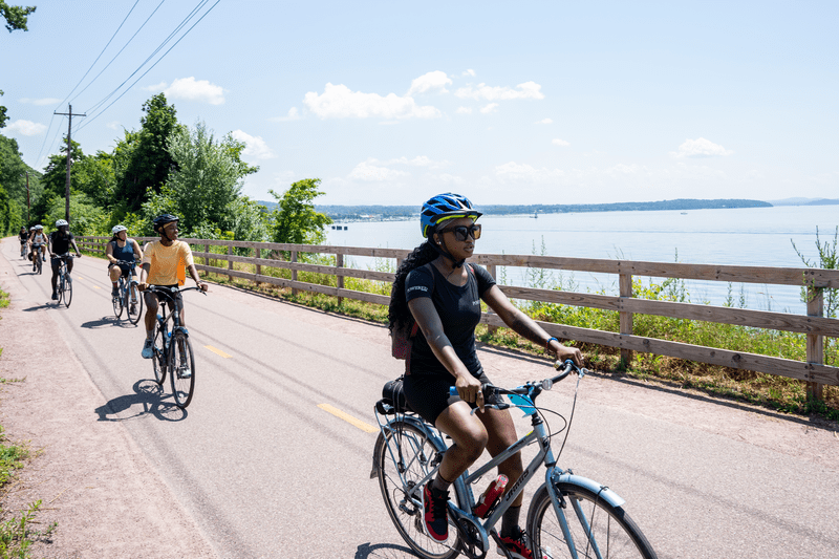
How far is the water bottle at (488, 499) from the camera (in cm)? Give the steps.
Edge pixels: (504, 474), (477, 516)
True size ≈ 24.4 cm
Apparent size = √((504 - 477)² + (516 - 474)²) = 50 px
Focal length ≈ 590 px
Depth = focal length · true size / apparent size = 590 · 24.4 / 50 = 287.9 cm
